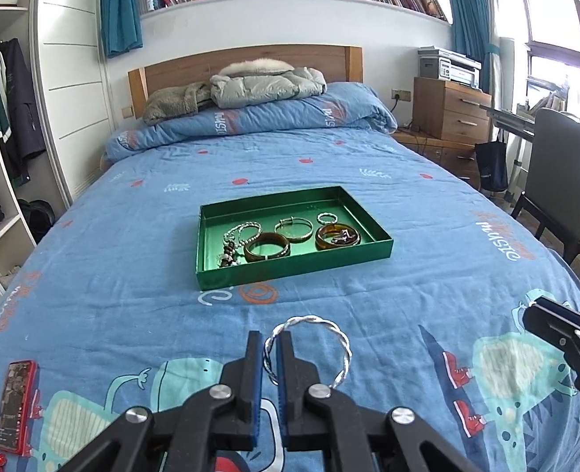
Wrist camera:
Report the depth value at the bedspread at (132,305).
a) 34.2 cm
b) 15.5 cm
a
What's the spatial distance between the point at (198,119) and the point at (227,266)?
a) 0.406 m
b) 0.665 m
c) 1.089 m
c
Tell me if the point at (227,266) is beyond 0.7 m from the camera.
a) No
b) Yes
a
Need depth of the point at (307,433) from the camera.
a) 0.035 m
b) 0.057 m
b
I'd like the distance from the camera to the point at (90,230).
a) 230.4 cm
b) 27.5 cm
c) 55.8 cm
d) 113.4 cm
c
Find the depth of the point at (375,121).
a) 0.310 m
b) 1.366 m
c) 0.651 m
b
